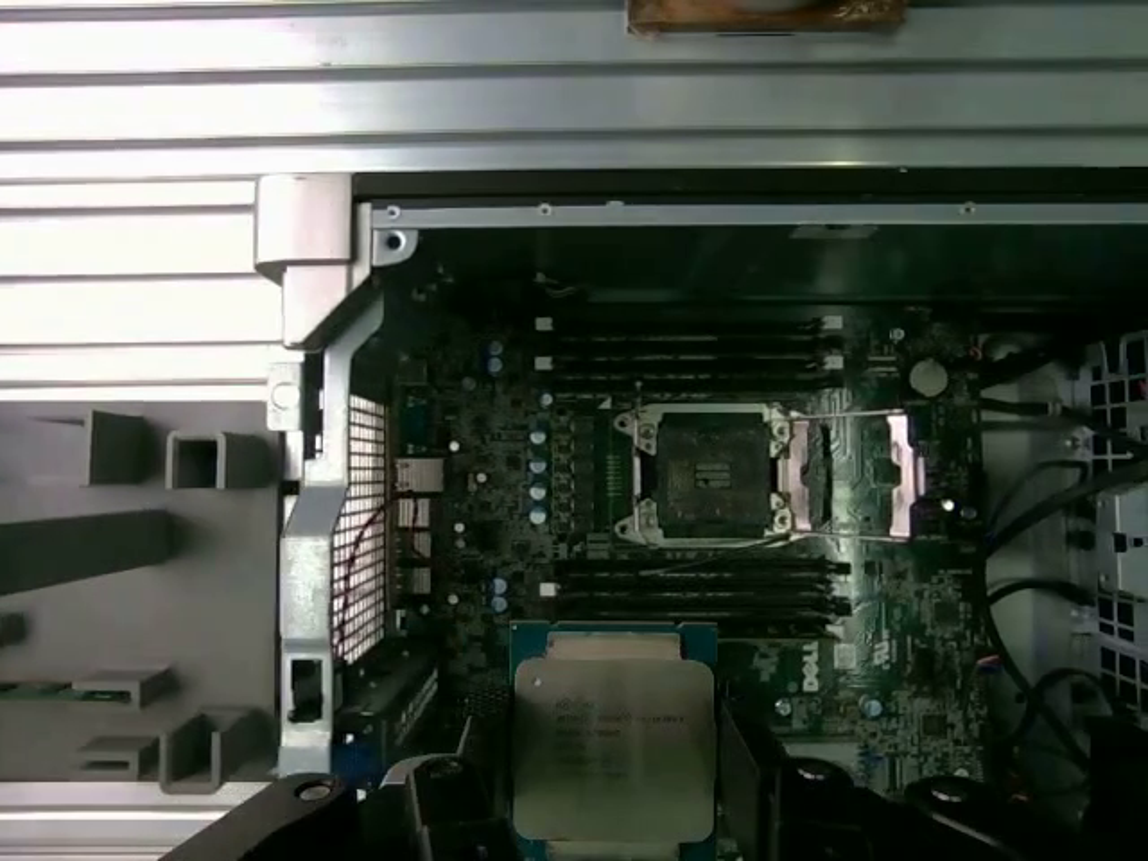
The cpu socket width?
About 8.6 cm.
